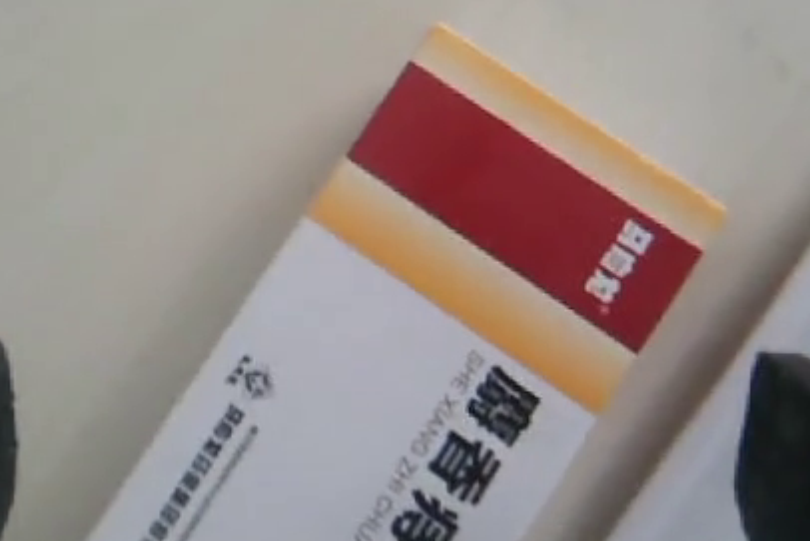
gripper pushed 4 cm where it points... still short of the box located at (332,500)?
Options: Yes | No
No
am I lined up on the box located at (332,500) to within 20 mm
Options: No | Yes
No
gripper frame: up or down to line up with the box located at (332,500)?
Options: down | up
down
